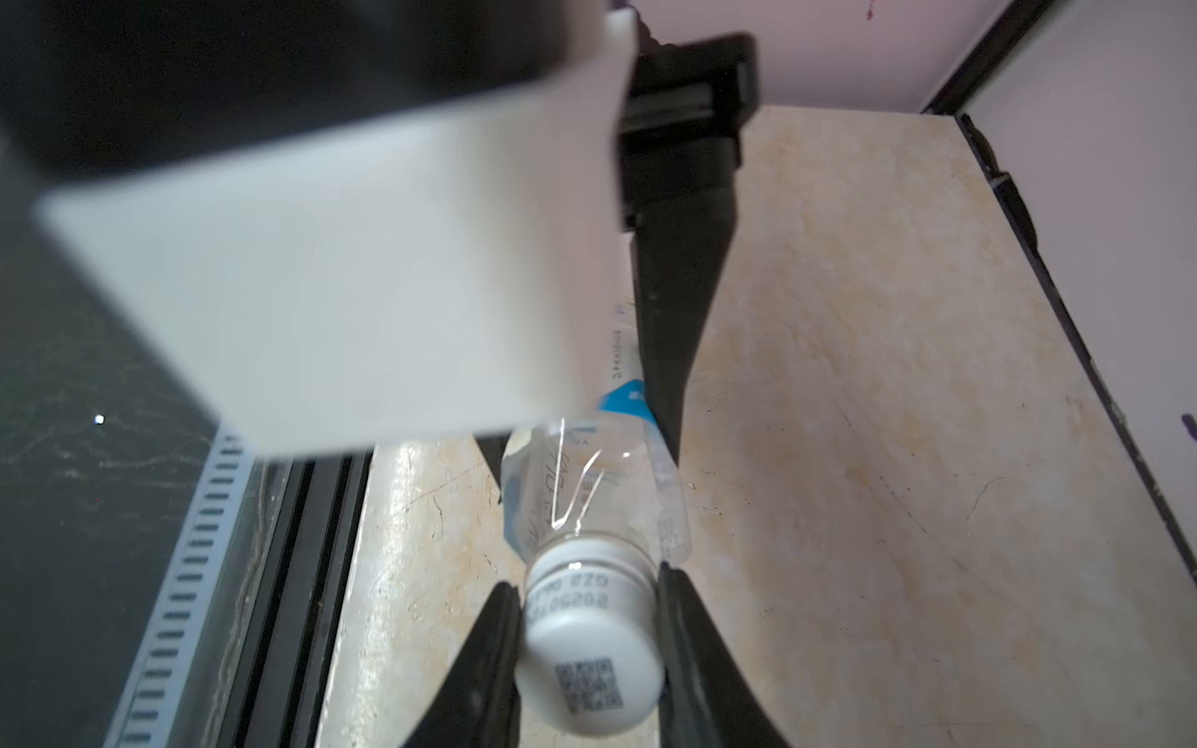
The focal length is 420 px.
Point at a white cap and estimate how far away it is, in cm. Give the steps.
Position in the image: (588, 668)
Edge pixels: (523, 635), (655, 635)
Size in the image = 655 − 523 = 132 px
Real size ≈ 2.5 cm
Depth = focal length × real size ÷ size in the image = 420 × 2.5 ÷ 132 = 8.0 cm
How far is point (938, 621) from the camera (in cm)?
32.6
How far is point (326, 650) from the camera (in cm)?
30.1
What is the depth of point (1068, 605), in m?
0.335
